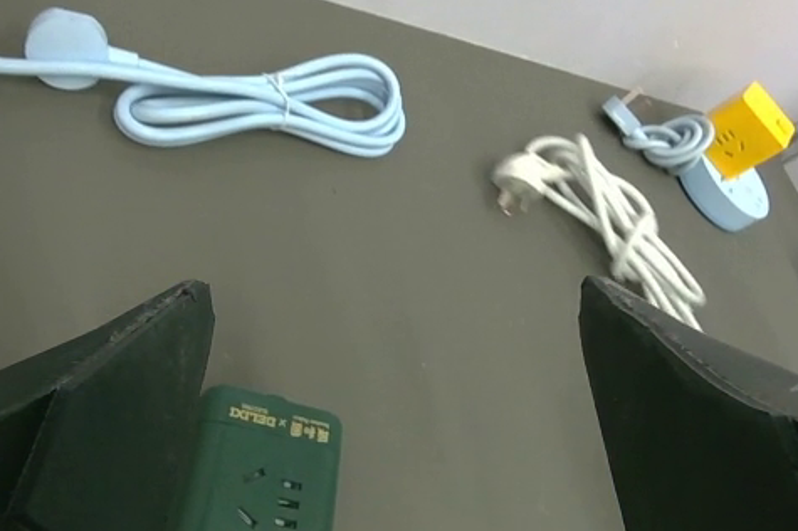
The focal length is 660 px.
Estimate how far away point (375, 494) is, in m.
0.31
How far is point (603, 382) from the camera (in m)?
0.13
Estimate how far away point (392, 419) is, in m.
0.33
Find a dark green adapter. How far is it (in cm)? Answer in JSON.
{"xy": [257, 501], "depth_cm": 22.1}
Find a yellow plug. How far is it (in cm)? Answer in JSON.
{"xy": [755, 131], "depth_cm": 57.6}
